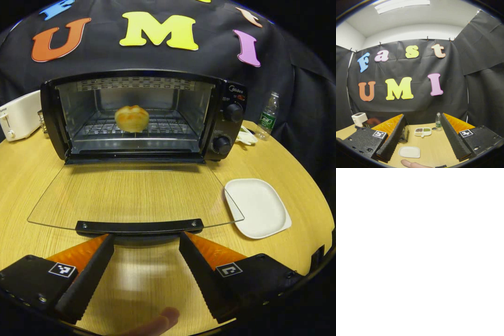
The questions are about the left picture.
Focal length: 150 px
For a two-finger grasp, how wide is the golden bun seen at x=132, y=118, in millimetres? Just the number.
67
So how far away from us is the golden bun seen at x=132, y=118 in this picture, in millimetres? Just the number.
265
What distance is the black electric oven seen at x=225, y=116 from the camera at, in millimetres? Just the number.
209
